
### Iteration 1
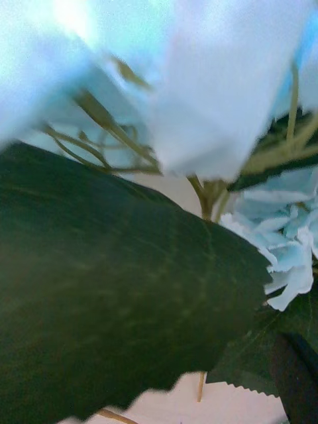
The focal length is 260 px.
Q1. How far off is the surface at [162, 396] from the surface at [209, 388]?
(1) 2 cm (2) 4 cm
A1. 2

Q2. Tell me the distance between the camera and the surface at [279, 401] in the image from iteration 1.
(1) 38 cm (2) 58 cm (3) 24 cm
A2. 3

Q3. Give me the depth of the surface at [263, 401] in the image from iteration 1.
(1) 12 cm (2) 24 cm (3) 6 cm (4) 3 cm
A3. 2


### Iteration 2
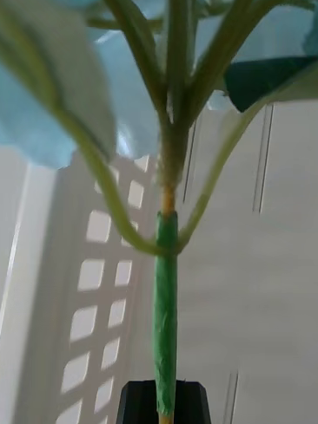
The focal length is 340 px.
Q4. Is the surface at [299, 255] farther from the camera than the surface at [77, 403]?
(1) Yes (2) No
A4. 1

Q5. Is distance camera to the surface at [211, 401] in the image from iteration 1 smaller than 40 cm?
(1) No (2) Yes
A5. 2

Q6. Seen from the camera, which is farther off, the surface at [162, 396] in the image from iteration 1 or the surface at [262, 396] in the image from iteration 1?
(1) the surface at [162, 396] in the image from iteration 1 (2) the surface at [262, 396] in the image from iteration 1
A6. 2

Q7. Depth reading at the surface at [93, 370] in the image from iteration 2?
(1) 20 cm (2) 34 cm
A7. 1

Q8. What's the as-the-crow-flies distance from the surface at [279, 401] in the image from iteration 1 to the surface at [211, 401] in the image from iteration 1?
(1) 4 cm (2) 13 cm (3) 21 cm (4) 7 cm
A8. 4

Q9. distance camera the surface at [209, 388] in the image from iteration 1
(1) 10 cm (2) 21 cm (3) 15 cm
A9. 2

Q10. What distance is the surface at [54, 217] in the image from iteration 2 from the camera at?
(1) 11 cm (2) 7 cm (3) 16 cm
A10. 3

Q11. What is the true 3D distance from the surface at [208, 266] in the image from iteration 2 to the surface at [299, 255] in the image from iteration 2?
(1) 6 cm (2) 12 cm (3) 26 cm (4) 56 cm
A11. 1

